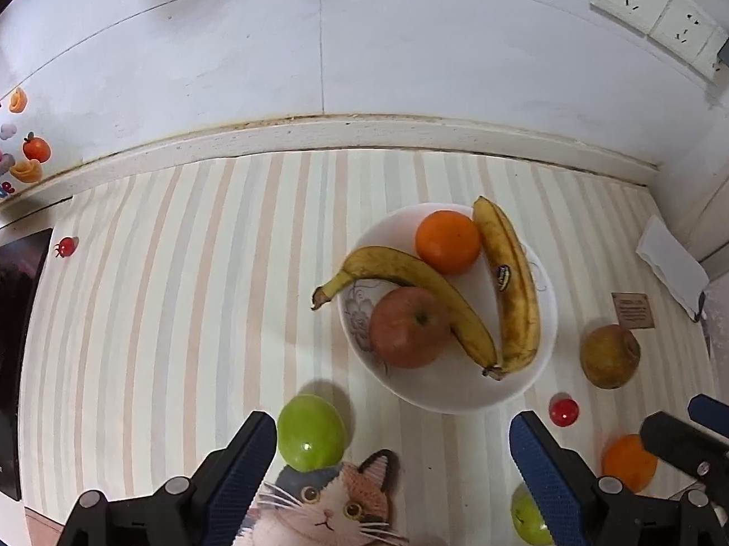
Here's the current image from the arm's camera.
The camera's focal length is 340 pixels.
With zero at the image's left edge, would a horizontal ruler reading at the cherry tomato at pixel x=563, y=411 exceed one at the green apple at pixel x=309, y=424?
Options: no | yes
yes
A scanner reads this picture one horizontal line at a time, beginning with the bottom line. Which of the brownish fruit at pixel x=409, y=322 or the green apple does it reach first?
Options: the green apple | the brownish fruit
the green apple
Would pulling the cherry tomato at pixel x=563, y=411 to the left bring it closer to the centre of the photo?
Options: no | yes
yes
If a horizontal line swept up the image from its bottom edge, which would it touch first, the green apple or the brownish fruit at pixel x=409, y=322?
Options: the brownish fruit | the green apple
the green apple
